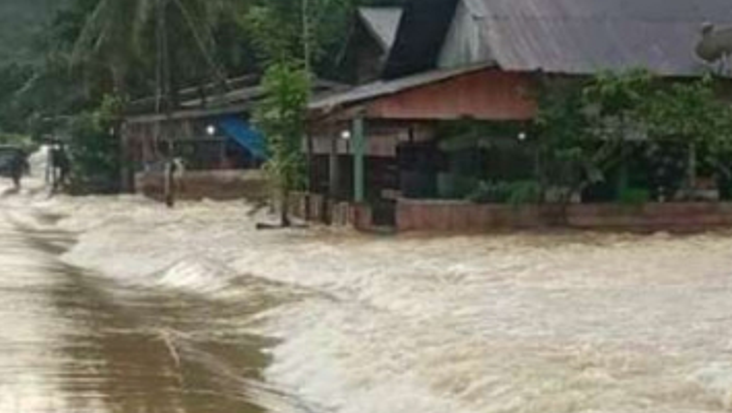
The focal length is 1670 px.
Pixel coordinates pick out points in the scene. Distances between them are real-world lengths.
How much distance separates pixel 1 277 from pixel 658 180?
1113 cm

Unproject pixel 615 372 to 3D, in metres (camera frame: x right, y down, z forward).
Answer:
(1.58, 1.05, 10.54)

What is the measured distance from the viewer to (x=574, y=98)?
82.7 feet

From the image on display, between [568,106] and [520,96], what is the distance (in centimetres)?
110

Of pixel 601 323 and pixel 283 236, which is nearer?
pixel 601 323

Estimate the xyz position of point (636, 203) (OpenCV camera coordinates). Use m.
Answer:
(4.06, -0.05, 25.08)

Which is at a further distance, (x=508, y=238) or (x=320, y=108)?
(x=320, y=108)

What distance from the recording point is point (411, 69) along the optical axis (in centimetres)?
3129

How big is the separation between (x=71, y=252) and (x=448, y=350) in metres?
14.3

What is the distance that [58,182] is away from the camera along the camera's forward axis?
50.4 metres

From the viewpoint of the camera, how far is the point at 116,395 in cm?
1081

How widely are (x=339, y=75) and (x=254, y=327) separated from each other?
88.4 feet

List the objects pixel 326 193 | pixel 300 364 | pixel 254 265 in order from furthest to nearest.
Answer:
pixel 326 193 → pixel 254 265 → pixel 300 364

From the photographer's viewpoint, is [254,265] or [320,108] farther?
[320,108]

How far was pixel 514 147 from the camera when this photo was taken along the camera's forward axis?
2620 centimetres

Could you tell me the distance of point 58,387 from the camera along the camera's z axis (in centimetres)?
1108

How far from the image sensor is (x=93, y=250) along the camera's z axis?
81.5ft

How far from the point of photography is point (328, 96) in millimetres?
33506

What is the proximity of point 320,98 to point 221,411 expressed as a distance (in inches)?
955

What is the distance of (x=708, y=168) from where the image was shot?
26.1m

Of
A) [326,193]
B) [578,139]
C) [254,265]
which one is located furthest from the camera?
[326,193]

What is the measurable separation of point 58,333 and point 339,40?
31832mm

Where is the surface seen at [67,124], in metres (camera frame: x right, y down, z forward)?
(-9.33, -2.54, 52.47)
